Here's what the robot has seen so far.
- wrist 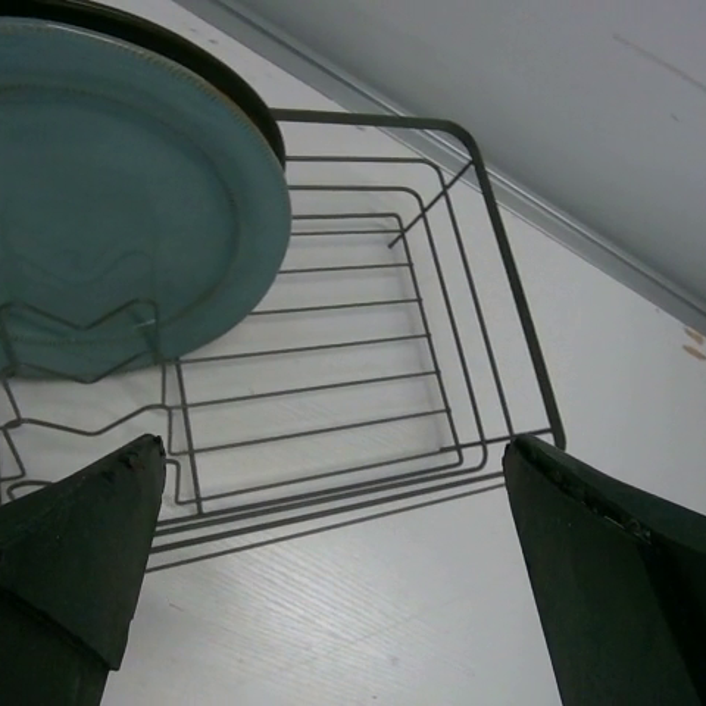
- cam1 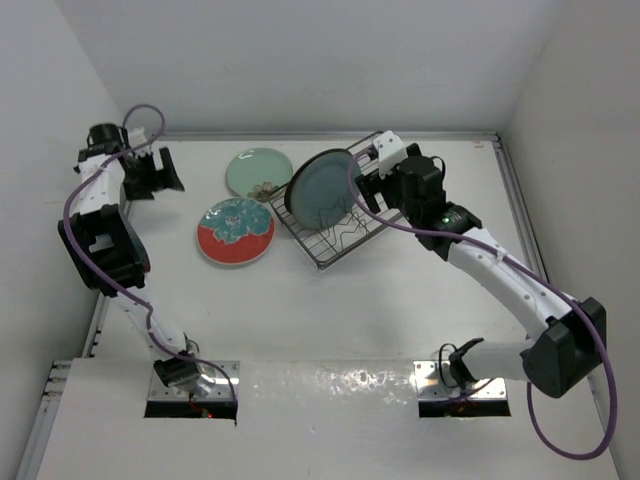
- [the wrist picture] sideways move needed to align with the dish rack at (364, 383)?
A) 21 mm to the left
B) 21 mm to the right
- B
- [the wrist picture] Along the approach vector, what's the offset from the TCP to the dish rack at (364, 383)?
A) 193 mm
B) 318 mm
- A
